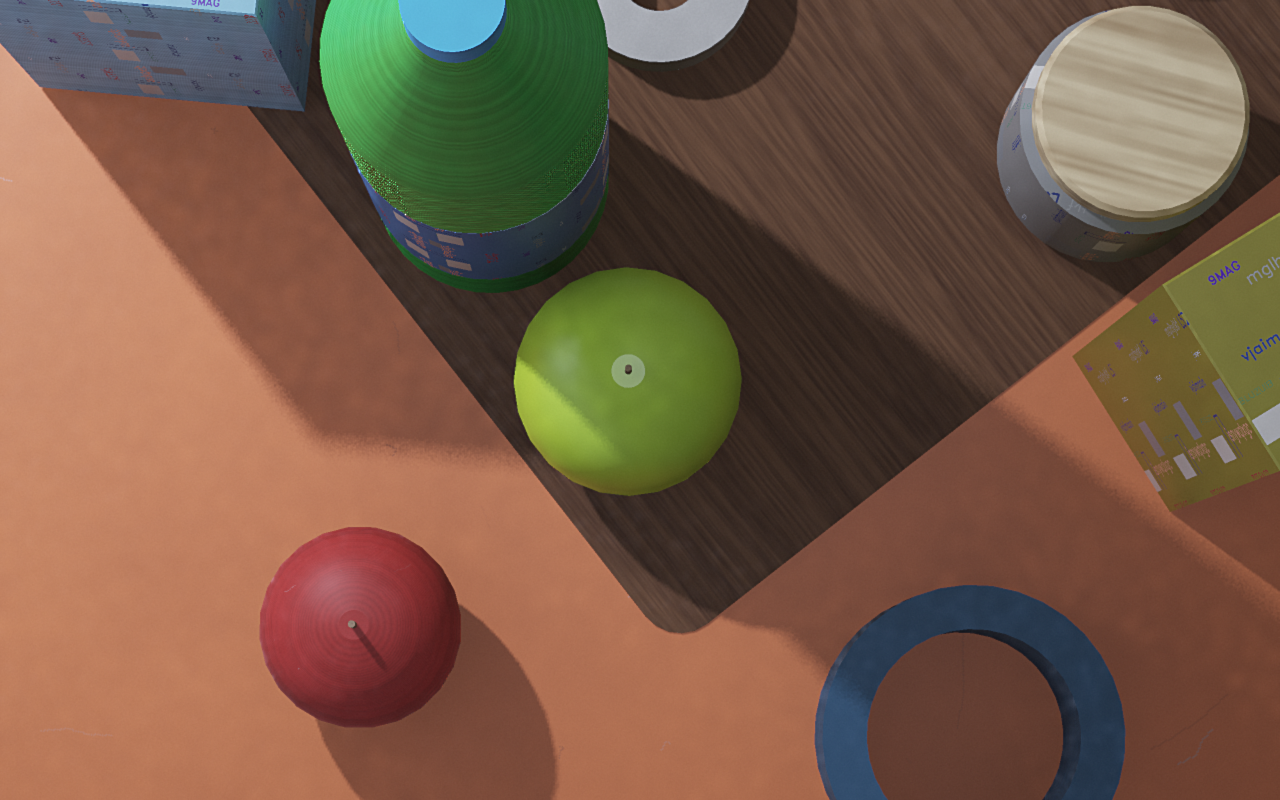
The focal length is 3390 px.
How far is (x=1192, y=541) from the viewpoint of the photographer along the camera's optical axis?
1.254 metres

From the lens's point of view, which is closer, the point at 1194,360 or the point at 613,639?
the point at 1194,360

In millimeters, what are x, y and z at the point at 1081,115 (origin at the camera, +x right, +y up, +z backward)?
(152, 98, -1168)

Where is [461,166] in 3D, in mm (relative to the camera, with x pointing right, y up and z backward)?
(-54, 70, -1015)

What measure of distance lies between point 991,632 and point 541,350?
0.191 meters

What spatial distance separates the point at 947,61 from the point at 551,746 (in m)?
0.295

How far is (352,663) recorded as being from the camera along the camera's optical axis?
118.2 centimetres

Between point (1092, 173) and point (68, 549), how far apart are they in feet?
1.309

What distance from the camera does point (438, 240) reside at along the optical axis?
1.134 m

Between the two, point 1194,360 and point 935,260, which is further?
point 935,260

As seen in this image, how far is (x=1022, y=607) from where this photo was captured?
3.946 ft

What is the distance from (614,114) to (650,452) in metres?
0.148

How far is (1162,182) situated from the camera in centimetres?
116.6

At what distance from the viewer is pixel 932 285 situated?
1261mm

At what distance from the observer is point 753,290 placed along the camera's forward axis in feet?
4.135

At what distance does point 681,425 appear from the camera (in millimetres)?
1187

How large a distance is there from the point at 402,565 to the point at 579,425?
0.080 metres

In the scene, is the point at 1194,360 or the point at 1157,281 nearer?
the point at 1194,360

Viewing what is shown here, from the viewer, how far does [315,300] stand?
1.259m

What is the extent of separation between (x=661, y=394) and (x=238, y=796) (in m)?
0.222

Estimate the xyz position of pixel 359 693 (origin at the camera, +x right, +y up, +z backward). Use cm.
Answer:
(-9.8, -10.3, -118.6)
